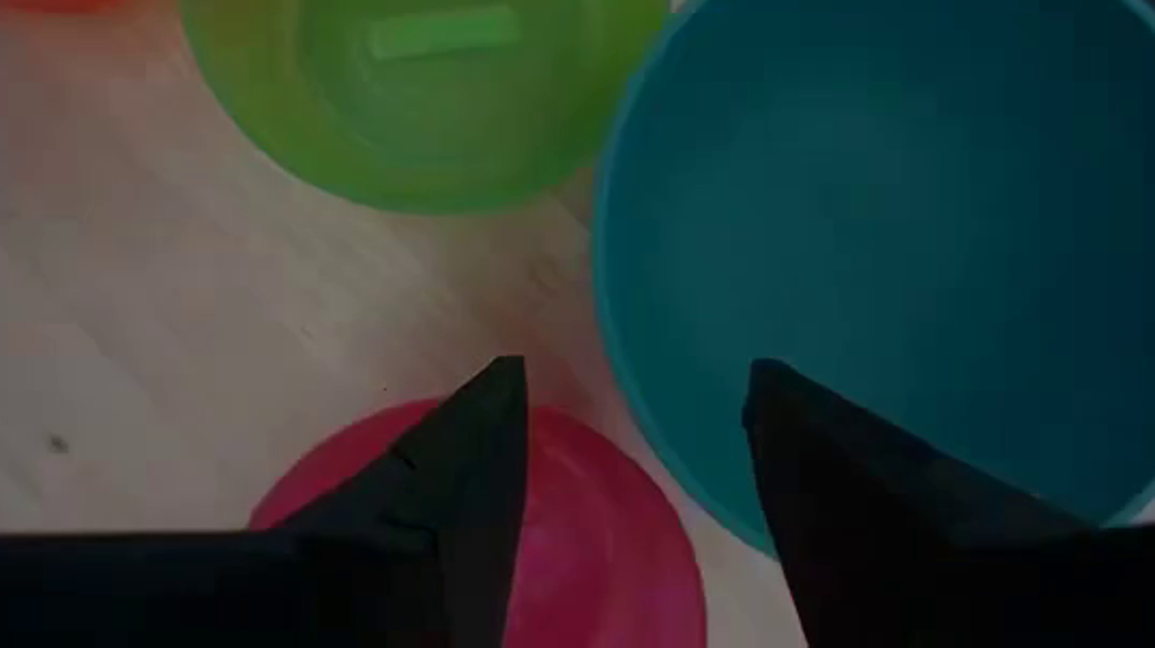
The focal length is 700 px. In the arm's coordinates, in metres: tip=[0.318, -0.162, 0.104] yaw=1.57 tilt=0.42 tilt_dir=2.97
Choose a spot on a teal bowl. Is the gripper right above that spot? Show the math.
Teal bowl: at (917, 204)
Spot straight below the gripper: (600, 364)
Gap right in the picture ~ 0.104 m
Gap up in the picture ~ 0.043 m
Picture right, in the arm's axes = (cos(yaw), sin(yaw)) = (cos(1.57), sin(1.57)) = (0.001, 1.000)
Picture up, in the arm's axes = (-sin(yaw), cos(yaw)) = (-1.000, 0.001)
Move = gap right * picture right + gap up * picture up = 0.104 * (0.001, 1.000) + 0.043 * (-1.000, 0.001) = (-0.043, 0.104) m
Target = tip + move = (0.318, -0.162) + (-0.043, 0.104) = (0.275, -0.058) m
Distance to move = sqrt((-0.043)**2 + 0.104**2) = 0.113 m
Lined up (within 0.02 m)? 0.113 >= 0.02, so no
